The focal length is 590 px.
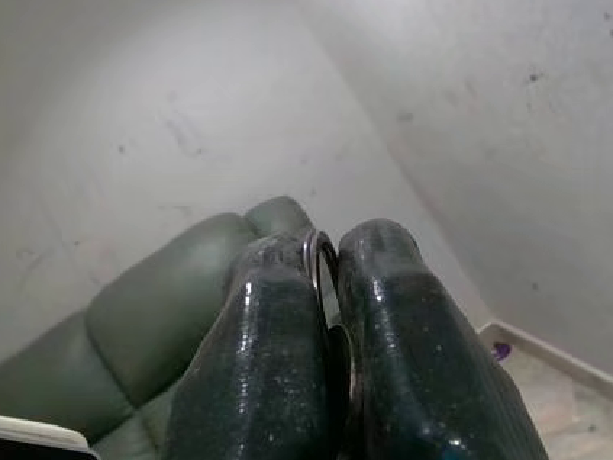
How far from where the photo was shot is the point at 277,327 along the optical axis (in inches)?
2.64

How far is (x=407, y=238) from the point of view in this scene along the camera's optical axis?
0.10m

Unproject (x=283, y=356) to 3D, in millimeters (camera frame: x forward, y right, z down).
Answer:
(64, -3, 14)

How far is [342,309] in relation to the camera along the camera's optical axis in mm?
79

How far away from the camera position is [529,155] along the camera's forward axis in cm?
108.4

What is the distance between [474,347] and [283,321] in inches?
0.86

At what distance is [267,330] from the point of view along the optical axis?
66 mm

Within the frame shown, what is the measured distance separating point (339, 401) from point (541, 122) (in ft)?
3.35

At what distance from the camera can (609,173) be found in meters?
0.91

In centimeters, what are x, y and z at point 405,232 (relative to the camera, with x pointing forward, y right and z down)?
(9.5, 1.6, 0.1)

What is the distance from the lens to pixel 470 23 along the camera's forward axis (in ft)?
3.30

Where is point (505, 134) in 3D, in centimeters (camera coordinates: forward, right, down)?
(112.2, 38.2, -18.3)

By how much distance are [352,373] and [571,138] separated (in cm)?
98.0

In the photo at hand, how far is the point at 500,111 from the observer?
1.09m

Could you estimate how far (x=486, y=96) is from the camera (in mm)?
1106

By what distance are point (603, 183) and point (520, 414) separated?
98.2 cm
